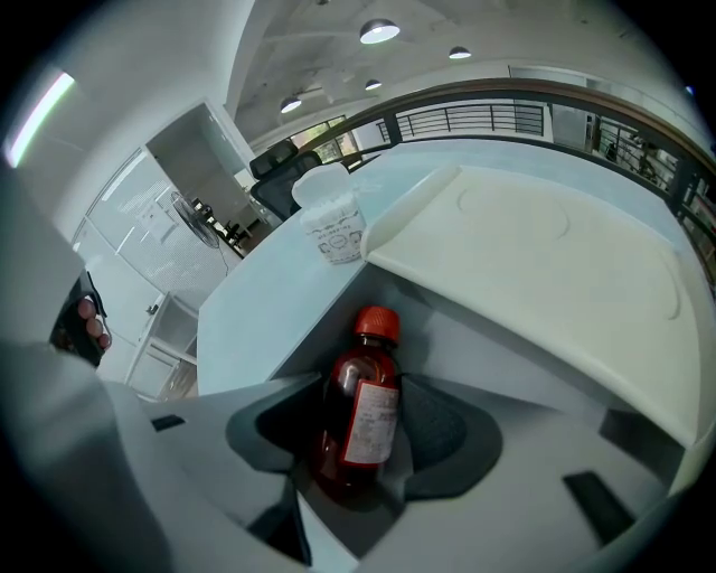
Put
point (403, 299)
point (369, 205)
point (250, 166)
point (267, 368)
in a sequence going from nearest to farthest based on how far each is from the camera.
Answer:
point (403, 299), point (267, 368), point (369, 205), point (250, 166)

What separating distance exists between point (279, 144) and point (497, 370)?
1.483m

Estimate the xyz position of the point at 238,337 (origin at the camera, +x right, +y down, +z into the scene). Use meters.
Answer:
(-0.195, 0.078, 0.232)

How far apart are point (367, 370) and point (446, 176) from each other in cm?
17.5

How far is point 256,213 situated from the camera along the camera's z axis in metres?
3.532

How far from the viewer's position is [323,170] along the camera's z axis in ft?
0.552

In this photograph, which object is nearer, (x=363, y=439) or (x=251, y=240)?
(x=363, y=439)

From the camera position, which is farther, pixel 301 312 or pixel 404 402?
pixel 301 312

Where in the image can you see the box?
(538,280)

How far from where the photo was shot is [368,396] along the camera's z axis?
0.084 metres

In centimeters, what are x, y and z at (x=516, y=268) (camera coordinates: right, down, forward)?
(8.0, -1.1, 6.8)

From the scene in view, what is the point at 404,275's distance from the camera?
0.316ft

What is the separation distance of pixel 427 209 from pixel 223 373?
1.083ft

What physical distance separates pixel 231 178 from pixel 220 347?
15.035 ft

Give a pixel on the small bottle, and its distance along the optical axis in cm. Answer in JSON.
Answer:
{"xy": [361, 414], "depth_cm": 8.1}

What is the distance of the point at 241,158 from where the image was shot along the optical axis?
63.19 inches

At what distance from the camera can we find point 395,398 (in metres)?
0.086

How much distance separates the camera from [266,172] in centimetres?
93.1

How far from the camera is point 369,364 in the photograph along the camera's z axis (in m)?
0.094
